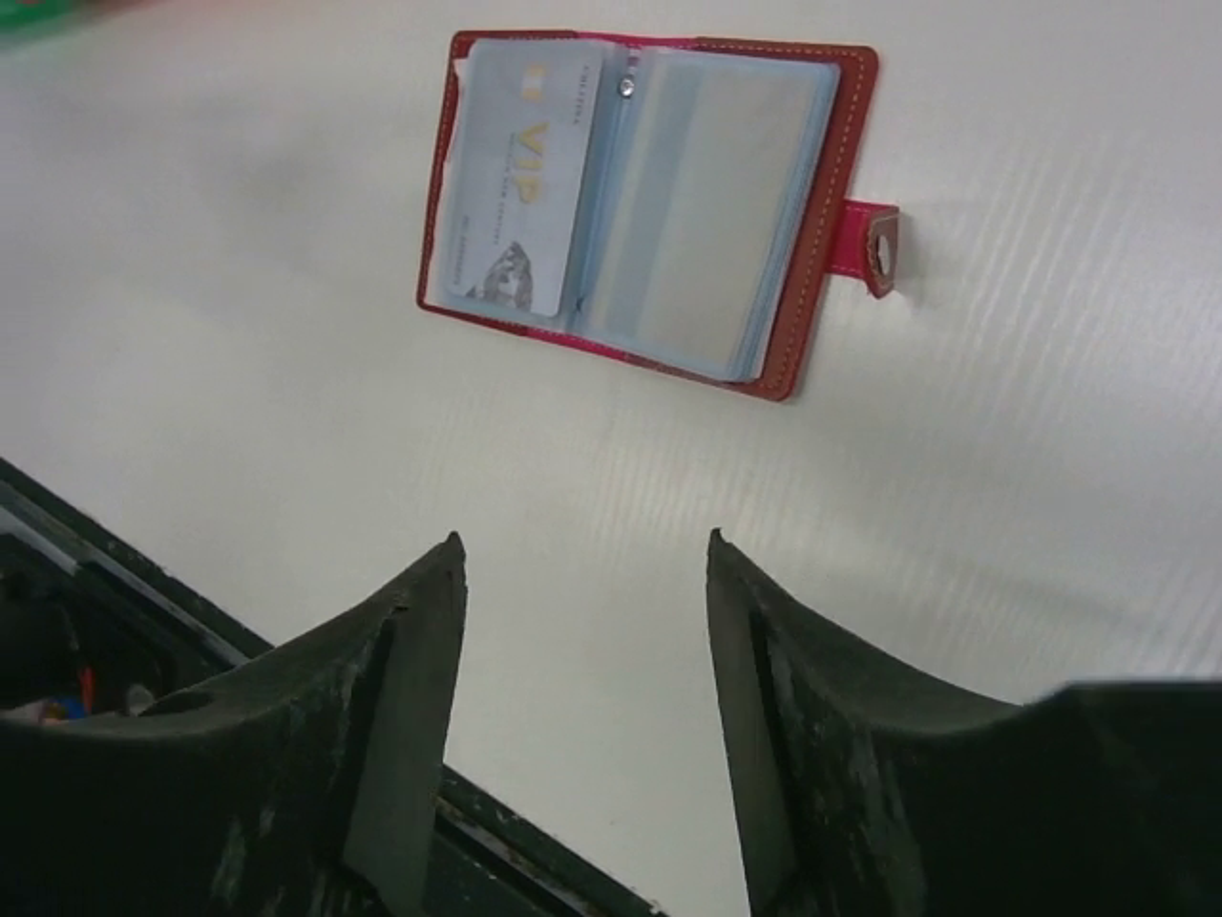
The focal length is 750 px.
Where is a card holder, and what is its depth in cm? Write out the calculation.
Pixel: (694, 247)
Endpoints: (646, 364), (682, 40)
Size in the image = sqrt((682 - 646)**2 + (364 - 40)**2) = 326 px
Physical size ~ 10.4 cm
Distance = focal length * physical size / size in the image = 750 * 10.4 / 326 = 23.9 cm
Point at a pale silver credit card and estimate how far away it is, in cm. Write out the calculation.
Pixel: (527, 90)
Endpoints: (491, 304), (540, 41)
Size in the image = sqrt((540 - 491)**2 + (304 - 41)**2) = 268 px
Physical size ~ 9.0 cm
Distance = focal length * physical size / size in the image = 750 * 9.0 / 268 = 25.2 cm
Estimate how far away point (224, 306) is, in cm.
36.4
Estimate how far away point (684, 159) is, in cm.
23.7
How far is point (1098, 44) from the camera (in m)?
0.186
